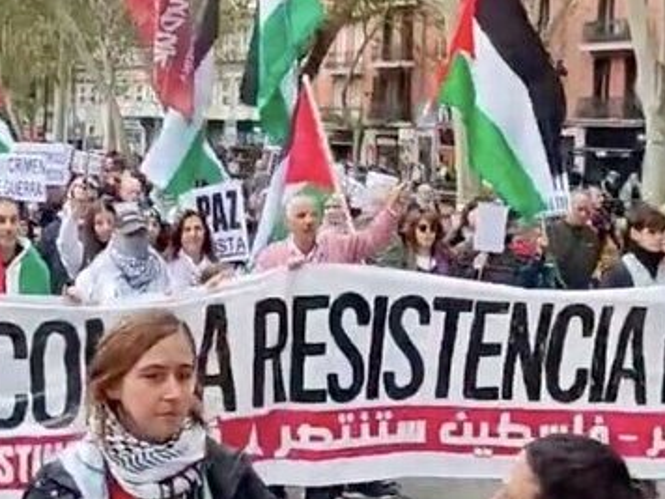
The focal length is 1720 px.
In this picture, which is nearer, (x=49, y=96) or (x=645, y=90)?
(x=645, y=90)

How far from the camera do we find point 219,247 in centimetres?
932

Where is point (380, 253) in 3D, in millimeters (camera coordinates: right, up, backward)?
(249, -19, -9092)

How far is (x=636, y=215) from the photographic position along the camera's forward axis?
883 centimetres

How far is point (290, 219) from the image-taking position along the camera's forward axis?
8.33m

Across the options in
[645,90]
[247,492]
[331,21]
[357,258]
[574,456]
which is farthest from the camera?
[331,21]

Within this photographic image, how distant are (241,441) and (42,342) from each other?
0.92 meters

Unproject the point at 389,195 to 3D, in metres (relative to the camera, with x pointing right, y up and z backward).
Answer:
(0.30, 0.29, -9.19)

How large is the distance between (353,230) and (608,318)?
1.70 m

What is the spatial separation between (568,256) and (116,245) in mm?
3386

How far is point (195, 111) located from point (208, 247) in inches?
37.1

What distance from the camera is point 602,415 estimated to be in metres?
7.47

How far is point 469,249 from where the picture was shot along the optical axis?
39.1 feet

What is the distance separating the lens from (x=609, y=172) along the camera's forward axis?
5937cm

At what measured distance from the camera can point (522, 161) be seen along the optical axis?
7.36 meters

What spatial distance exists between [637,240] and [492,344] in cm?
172

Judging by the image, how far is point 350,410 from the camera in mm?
7168

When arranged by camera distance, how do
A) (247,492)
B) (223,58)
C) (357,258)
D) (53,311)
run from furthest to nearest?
(223,58) → (357,258) → (53,311) → (247,492)

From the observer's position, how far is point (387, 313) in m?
7.15

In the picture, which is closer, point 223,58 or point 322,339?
point 322,339

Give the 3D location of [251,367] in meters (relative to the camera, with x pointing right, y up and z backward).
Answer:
(-0.33, -0.48, -7.01)

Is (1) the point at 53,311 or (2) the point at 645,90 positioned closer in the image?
(1) the point at 53,311

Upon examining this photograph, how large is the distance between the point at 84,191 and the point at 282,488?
6048mm
